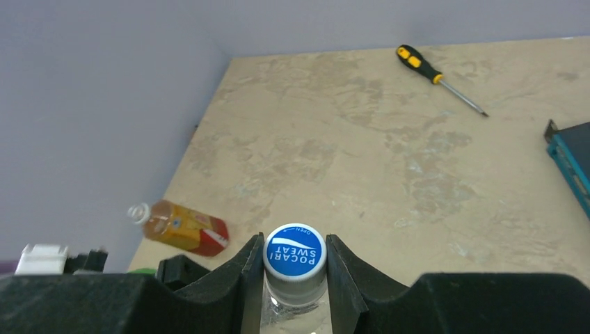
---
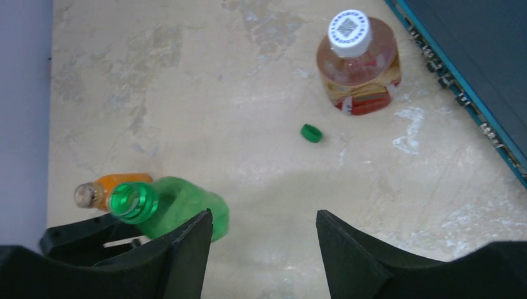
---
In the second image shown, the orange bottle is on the left.
